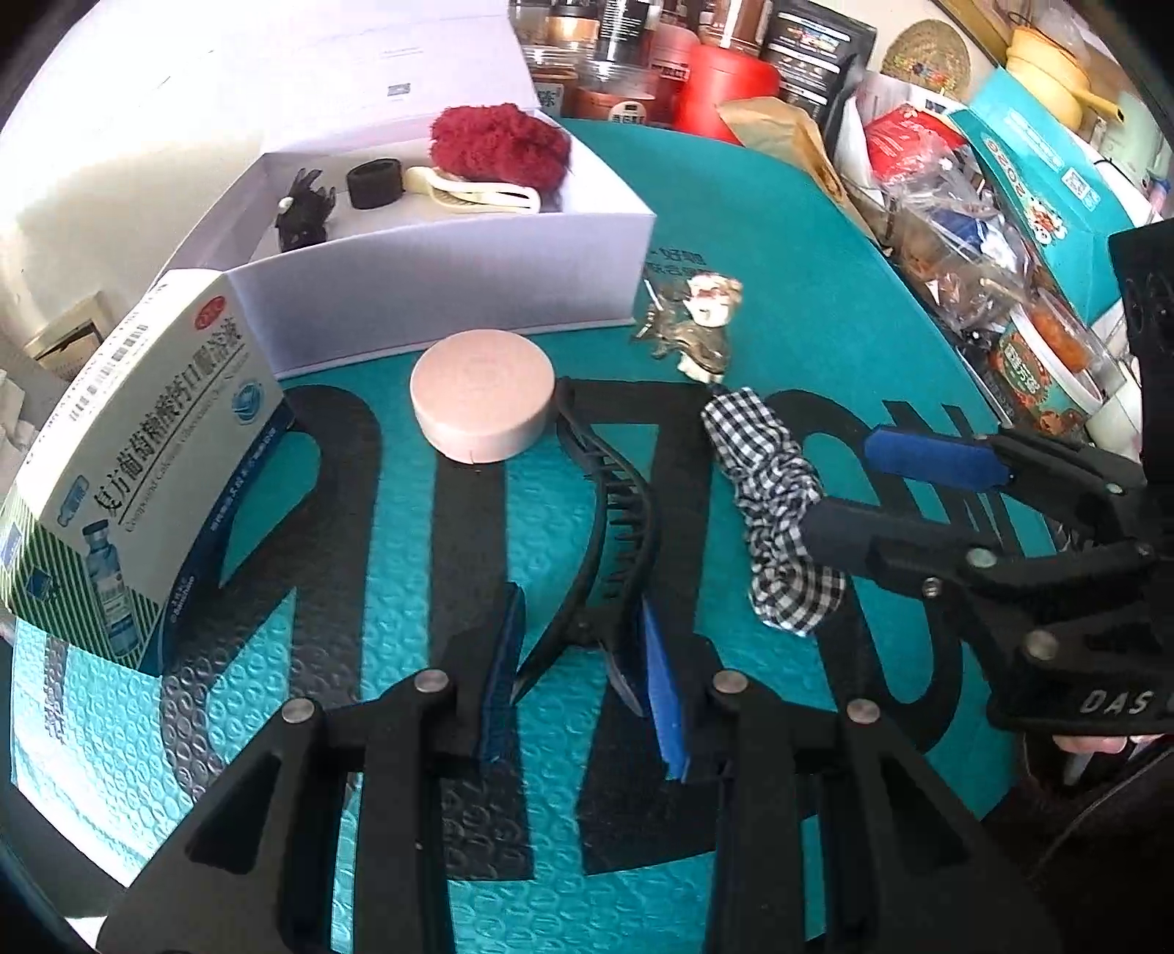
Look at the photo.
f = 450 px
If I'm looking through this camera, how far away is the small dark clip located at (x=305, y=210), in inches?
7.9 inches.
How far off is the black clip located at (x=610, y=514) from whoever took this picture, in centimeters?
15.1 centimeters.
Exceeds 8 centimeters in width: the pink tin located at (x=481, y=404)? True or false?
False.
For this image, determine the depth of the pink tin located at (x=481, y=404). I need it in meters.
0.145 meters.
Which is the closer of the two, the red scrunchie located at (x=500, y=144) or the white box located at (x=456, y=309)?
The white box.
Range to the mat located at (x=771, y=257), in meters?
0.283 meters.
